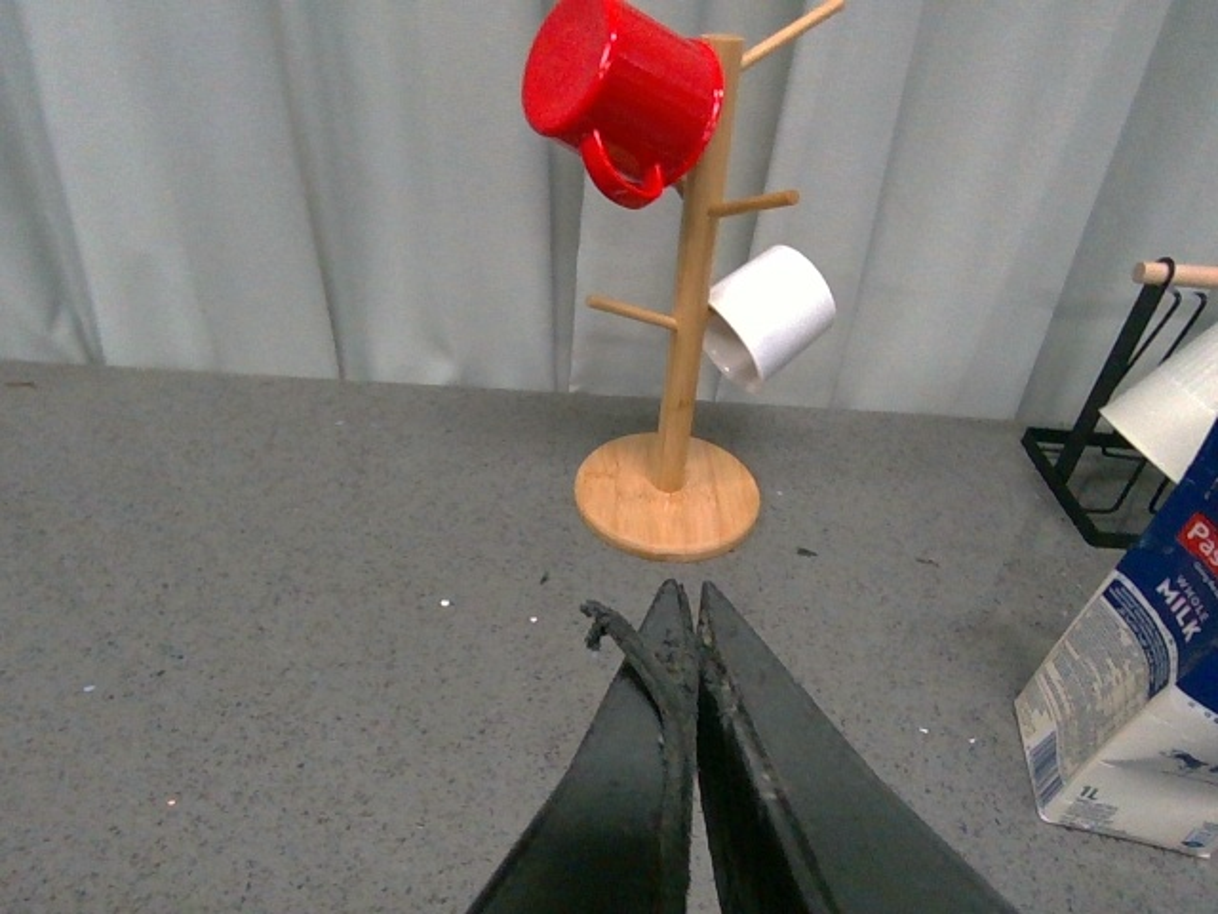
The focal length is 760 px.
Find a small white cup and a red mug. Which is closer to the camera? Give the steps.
Small white cup: pixel (771, 305), depth ≈ 44.6 cm
Red mug: pixel (623, 90), depth ≈ 32.4 cm
Depths: 32.4 < 44.6
Closer: red mug
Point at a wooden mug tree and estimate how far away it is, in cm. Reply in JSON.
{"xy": [661, 494], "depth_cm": 52.2}
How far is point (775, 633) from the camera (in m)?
0.44
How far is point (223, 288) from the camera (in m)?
0.60
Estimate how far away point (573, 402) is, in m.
0.63
